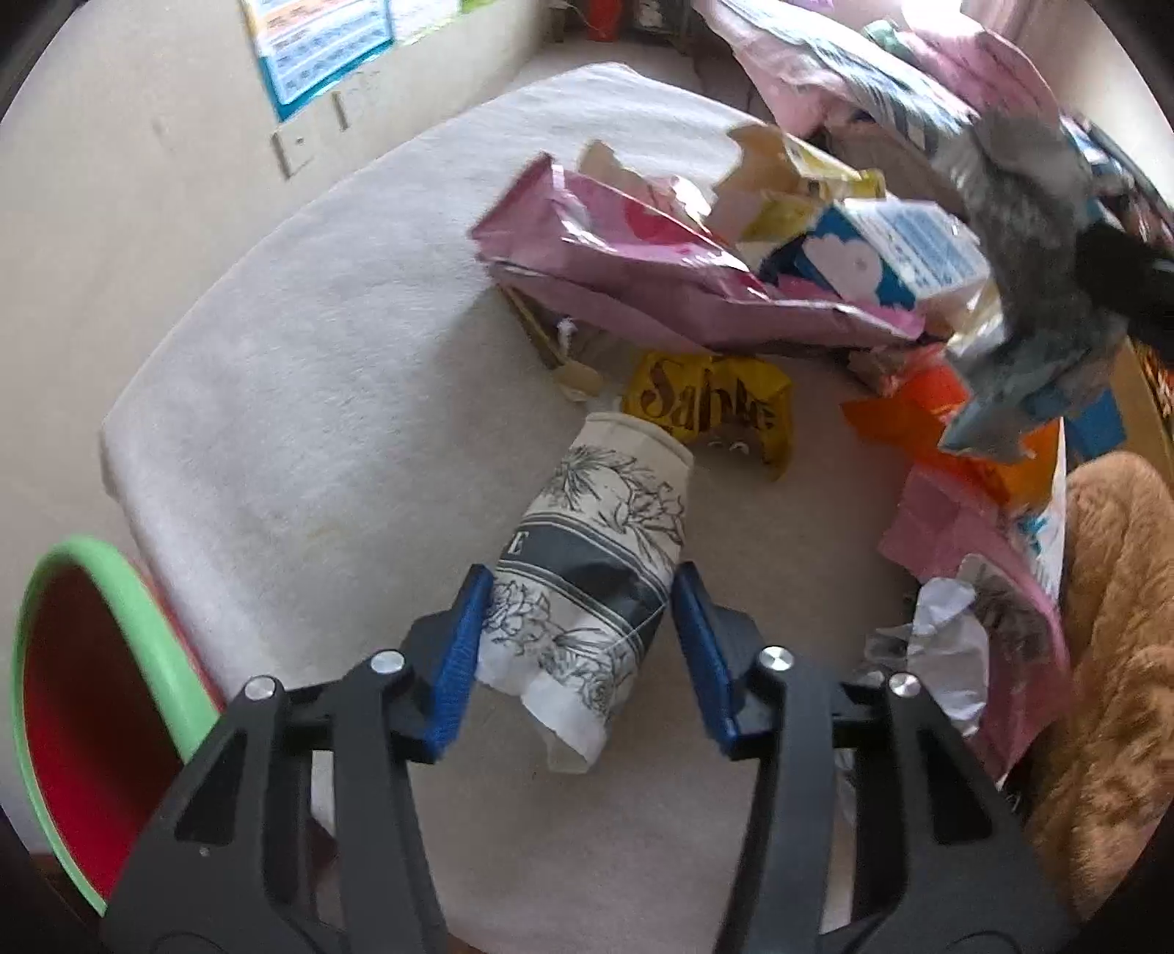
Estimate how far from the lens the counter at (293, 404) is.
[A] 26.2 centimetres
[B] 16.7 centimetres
[B]
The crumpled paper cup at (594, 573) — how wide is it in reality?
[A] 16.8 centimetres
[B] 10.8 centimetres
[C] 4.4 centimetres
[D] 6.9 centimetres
[C]
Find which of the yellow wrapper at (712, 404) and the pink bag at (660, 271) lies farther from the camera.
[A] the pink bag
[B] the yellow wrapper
[B]
